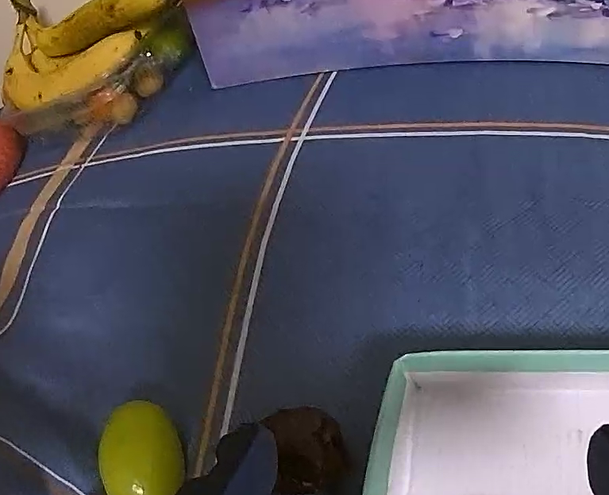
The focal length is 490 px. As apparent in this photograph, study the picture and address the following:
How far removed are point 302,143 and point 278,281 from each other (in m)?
0.093

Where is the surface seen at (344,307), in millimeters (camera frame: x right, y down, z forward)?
(17, 26, 211)

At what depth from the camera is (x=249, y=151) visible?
296 millimetres

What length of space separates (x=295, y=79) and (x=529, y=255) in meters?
0.213

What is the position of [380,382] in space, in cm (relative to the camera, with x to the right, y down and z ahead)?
(2.9, 5.4, 18.7)

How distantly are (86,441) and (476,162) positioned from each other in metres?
0.246

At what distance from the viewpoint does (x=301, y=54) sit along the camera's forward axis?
0.321 metres

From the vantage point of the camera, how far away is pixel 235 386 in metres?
0.210

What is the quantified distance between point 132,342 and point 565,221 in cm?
22.2

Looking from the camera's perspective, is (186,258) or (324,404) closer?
(324,404)

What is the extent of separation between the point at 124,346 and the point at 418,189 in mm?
173

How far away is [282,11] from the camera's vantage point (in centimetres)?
30.2

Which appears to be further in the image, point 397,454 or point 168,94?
point 168,94

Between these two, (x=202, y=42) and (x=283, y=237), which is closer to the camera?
(x=283, y=237)

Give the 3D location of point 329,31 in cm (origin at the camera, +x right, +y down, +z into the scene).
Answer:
(1.0, -14.3, 30.3)

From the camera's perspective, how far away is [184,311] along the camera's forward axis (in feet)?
0.797

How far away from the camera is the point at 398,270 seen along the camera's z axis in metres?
0.211

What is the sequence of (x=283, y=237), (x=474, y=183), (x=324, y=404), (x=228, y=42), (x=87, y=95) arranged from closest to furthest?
(x=324, y=404), (x=474, y=183), (x=283, y=237), (x=228, y=42), (x=87, y=95)

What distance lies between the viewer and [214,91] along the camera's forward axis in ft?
1.183

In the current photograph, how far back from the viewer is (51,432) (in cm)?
23.5

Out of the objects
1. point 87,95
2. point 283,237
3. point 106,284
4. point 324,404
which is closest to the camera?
point 324,404

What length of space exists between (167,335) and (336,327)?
0.091 metres

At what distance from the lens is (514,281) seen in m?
0.187
